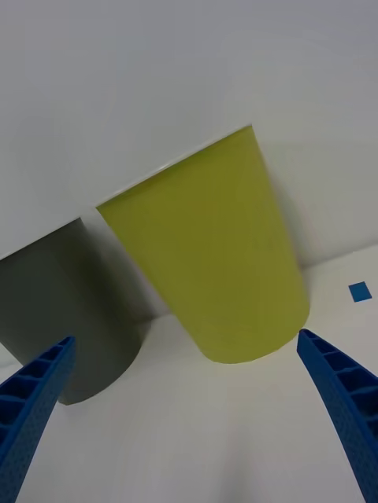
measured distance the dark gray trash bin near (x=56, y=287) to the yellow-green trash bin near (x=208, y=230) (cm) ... 22.6
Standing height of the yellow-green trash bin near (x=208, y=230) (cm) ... 22.4
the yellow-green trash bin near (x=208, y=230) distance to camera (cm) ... 29.3
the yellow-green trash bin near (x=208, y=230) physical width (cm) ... 16.0
